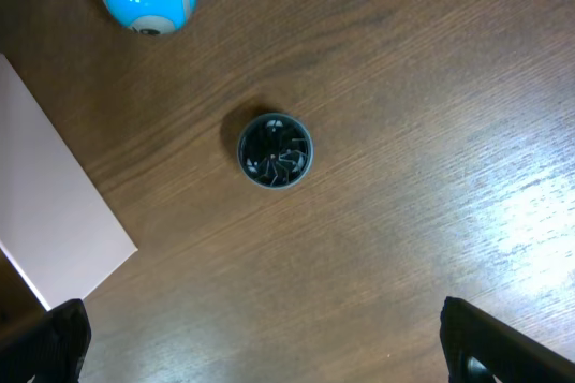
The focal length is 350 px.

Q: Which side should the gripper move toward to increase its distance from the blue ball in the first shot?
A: right
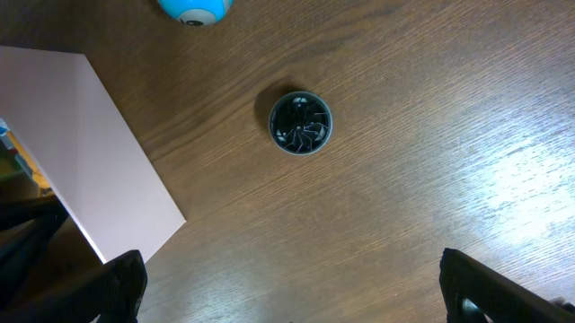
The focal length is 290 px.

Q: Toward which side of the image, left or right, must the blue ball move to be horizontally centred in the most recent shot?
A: right
